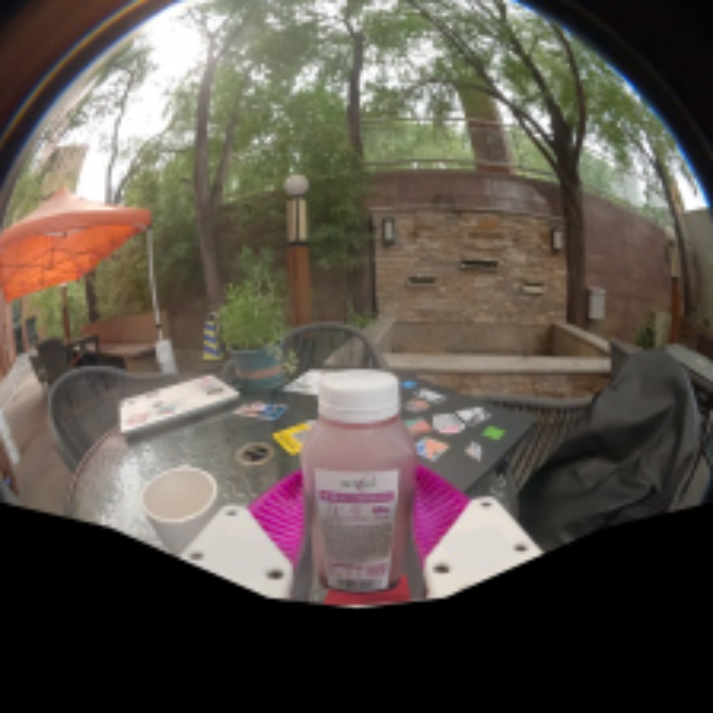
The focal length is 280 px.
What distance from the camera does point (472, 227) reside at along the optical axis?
292.0 cm

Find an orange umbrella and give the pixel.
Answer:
[65, 243]

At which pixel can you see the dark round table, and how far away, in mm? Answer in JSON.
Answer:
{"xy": [192, 447], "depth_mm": 382}

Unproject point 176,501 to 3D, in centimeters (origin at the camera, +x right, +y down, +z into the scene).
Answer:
(-18.1, 14.6, 20.2)

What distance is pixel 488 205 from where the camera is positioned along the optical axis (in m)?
2.791

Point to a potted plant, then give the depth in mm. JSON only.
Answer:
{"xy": [253, 323], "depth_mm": 674}

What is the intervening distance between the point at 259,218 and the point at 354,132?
1.597m

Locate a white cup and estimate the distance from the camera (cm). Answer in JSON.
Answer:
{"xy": [183, 501], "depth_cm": 20.8}

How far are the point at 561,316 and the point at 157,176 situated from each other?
579.4cm

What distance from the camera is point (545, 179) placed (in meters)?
2.420

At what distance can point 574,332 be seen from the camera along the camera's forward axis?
7.717 feet

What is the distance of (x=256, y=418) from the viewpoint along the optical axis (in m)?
0.491

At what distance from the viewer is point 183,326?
325.3 cm

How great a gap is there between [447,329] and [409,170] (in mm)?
2115

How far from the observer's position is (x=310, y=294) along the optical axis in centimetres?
272.9

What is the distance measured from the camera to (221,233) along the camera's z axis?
2986 millimetres

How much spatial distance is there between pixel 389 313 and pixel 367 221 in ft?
3.950

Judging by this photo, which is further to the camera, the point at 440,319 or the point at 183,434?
the point at 440,319

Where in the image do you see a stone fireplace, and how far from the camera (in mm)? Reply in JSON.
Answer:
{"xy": [472, 262], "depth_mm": 3027}

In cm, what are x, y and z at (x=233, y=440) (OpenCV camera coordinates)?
(-20.5, 14.2, 41.2)

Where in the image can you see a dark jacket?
(625,447)

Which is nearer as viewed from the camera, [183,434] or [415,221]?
[183,434]
